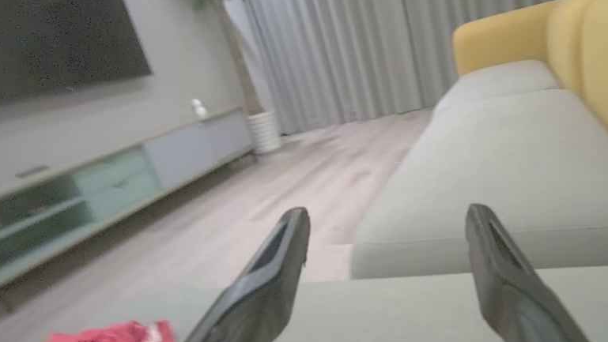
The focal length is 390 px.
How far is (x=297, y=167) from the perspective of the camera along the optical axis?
2913 millimetres

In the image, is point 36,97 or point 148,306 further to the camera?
point 36,97

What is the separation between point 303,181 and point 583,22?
67.94 inches

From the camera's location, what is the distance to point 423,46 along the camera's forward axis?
358.9cm

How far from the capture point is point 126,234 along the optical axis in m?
2.56

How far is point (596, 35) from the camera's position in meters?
1.02

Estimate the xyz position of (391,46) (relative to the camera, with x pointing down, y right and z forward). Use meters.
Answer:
(-1.203, 0.844, 3.726)

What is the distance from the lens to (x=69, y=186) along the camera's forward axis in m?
2.23

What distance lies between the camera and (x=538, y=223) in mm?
560

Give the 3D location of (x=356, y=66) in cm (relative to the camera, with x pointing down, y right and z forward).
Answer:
(-105.3, 53.6, 394.8)

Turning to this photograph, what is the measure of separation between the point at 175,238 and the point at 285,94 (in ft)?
8.44

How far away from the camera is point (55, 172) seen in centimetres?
217.5

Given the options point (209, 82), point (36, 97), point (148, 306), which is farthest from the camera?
point (209, 82)

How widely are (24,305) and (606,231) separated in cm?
227.4

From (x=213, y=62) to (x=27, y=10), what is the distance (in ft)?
5.02

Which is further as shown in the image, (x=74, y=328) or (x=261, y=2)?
(x=261, y=2)

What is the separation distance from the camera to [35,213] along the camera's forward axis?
7.022ft

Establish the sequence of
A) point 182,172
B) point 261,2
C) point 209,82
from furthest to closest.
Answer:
point 261,2
point 209,82
point 182,172

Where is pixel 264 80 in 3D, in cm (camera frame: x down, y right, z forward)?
(-97.7, -40.5, 440.7)

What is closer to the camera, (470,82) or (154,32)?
(470,82)

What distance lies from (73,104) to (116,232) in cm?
82.1

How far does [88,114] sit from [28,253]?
1007mm

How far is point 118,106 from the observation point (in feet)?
9.62
